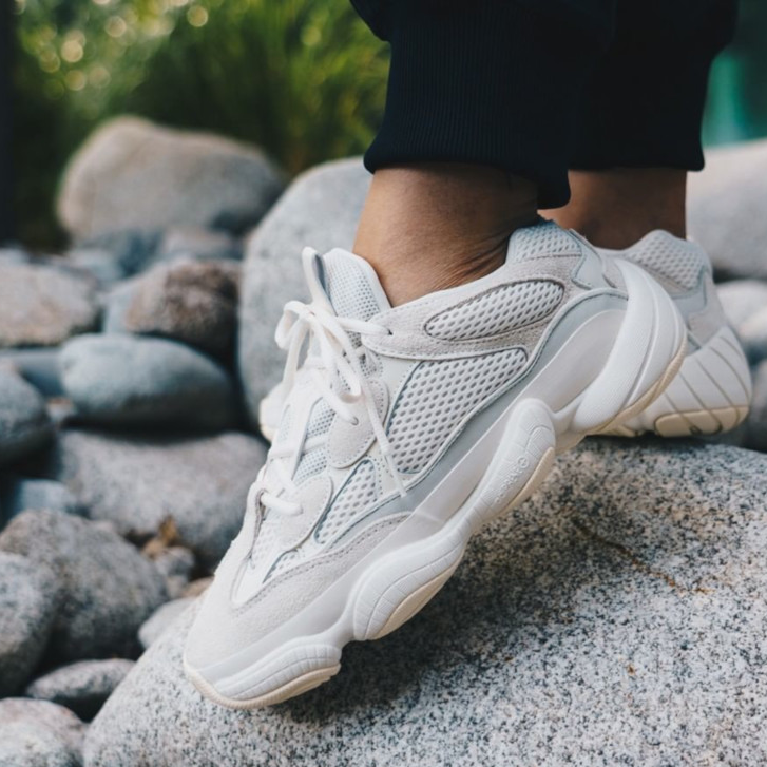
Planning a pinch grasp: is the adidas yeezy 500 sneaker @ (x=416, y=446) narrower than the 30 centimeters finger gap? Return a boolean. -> True
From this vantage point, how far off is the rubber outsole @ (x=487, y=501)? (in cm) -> That's 68.1 centimeters.
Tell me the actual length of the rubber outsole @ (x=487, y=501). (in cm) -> 26.3 centimeters.
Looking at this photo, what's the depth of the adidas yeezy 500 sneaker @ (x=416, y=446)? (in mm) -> The adidas yeezy 500 sneaker @ (x=416, y=446) sits about 670 millimeters away.
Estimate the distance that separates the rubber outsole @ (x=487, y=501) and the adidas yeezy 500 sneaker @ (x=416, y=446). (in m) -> About 0.041 meters apart.
